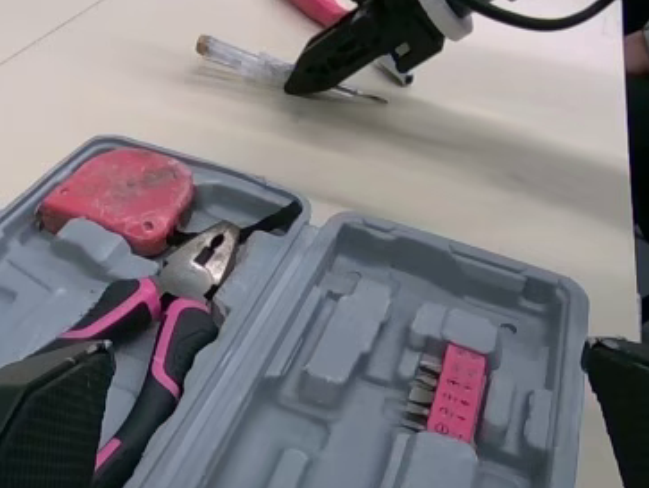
Query: How much farther away does the spot at column 129, row 213 sit than the spot at column 467, row 420 (millimeters)?
Result: 61 millimetres.
Query: Give the depth of the spot at column 328, row 381 relative to the camera. Measure in millimeters.
Result: 255 millimetres.
Query: How do the spot at column 333, row 83 and the spot at column 467, row 299 compare, which is closer to the camera?
Result: The spot at column 467, row 299.
